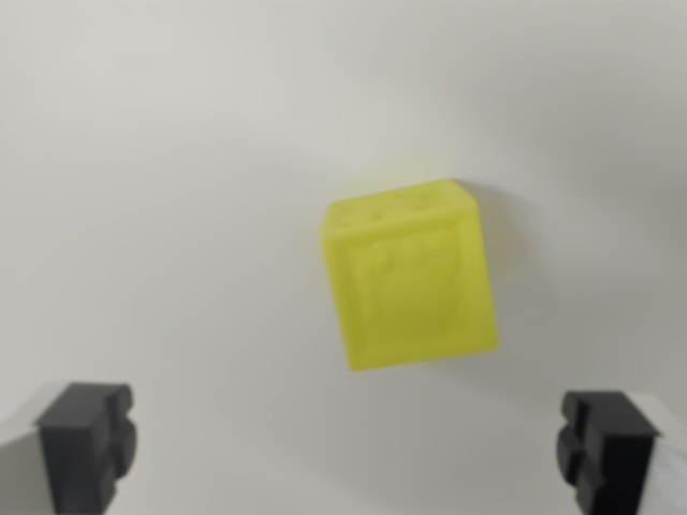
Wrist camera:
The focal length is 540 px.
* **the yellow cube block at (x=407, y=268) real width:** 5 cm
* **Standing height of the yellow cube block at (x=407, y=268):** 5 cm
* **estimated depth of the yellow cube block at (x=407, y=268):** 19 cm
